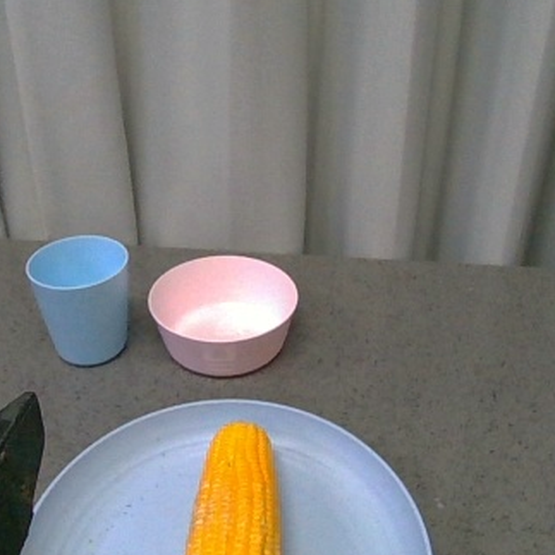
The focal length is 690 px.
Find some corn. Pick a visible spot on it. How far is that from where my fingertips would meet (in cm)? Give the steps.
Where the fingertips would meet: pixel (308, 409), depth ≈ 10.0 cm
Corn: pixel (232, 540), depth ≈ 34.7 cm
Forward = object depth − fingertip depth = 34.7 − 10.0 = 24.7 cm
Right of the fingertips ≈ -1.9 cm
Down from the fingertips ≈ 12.2 cm
Straight-line distance = √(forward² + right² + down²) = √(24.7² + (-1.9)² + 12.2²) = 27.6 cm
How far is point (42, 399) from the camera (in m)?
0.518
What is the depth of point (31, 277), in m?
0.521
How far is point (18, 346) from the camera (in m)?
0.575
